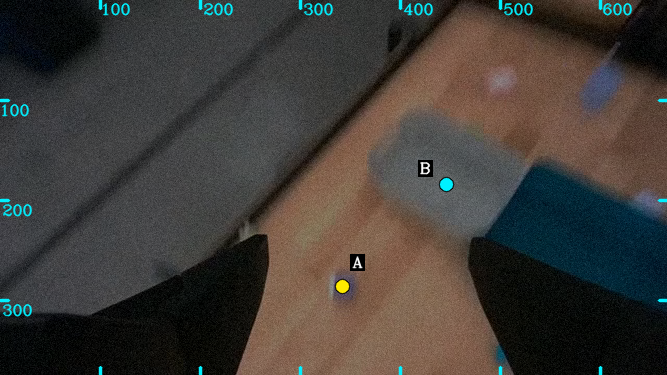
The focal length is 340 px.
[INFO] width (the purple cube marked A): 0.041 metres
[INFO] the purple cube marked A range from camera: 0.491 metres
